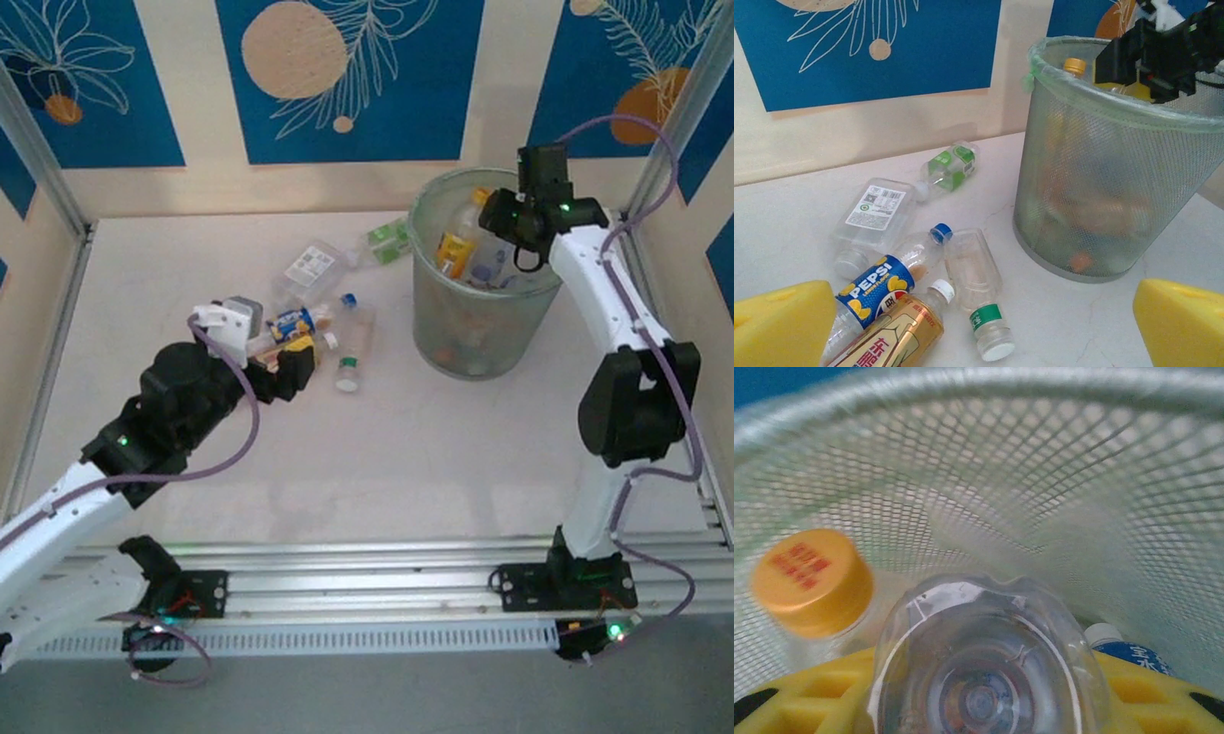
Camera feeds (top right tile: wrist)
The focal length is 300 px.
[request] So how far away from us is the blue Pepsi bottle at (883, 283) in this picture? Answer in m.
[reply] Looks like 0.346 m.
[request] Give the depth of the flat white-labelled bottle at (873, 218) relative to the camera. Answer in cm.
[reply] Looks like 43.2 cm.
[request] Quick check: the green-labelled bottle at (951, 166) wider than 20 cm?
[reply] no
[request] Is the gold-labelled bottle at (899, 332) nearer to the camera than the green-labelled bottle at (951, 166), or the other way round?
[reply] That's the gold-labelled bottle.
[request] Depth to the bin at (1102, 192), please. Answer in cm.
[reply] Close to 33.1 cm.
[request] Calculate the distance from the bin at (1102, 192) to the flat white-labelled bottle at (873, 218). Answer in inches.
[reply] About 12.1 in, straight-line.
